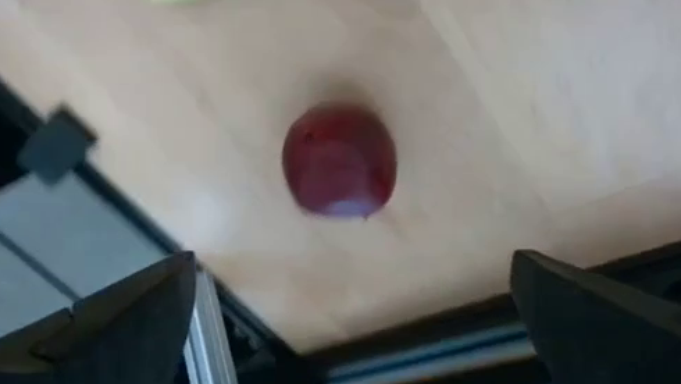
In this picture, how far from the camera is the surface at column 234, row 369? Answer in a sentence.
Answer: It's about 26.2 centimeters away.
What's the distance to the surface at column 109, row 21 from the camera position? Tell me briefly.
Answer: Approximately 18.3 centimeters.
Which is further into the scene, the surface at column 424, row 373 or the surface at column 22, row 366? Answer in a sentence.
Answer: The surface at column 424, row 373 is the farther one.
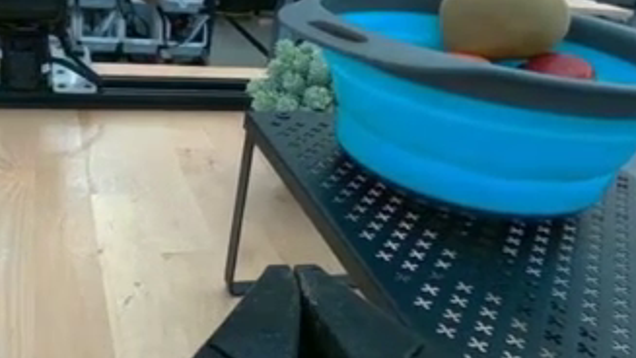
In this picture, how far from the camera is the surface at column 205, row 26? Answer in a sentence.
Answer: It's about 239.5 centimeters away.
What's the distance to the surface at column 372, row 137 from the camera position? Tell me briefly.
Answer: Approximately 31.1 centimeters.
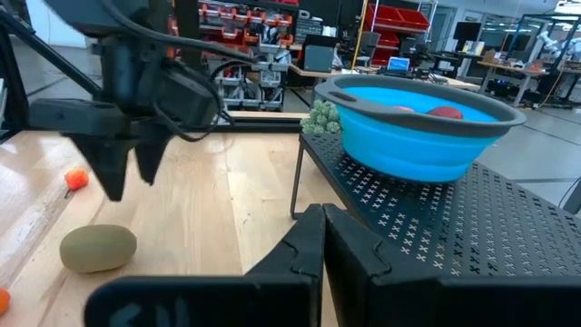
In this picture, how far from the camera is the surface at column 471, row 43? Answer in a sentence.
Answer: It's about 490.3 centimeters away.
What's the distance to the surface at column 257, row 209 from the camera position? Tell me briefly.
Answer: Approximately 46.7 centimeters.
